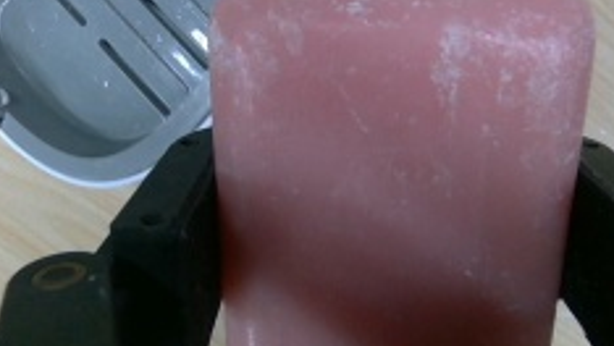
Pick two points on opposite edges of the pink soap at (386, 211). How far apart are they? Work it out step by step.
True span ≈ 4.8 cm
Edge pixels: (221, 211), (568, 211)
Span in pixels = 568 - 221 = 347 px
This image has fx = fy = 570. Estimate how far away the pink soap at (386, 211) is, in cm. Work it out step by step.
Depth = focal length * true span / span in pixels = 570 * 4.8 / 347 = 7.9 cm
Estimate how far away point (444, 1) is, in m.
0.07
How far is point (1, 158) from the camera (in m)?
0.20
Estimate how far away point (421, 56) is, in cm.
7.1
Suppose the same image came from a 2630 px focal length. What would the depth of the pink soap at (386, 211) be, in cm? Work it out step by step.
Depth = focal length * true span / span in pixels = 2630 * 4.8 / 347 = 36.4 cm
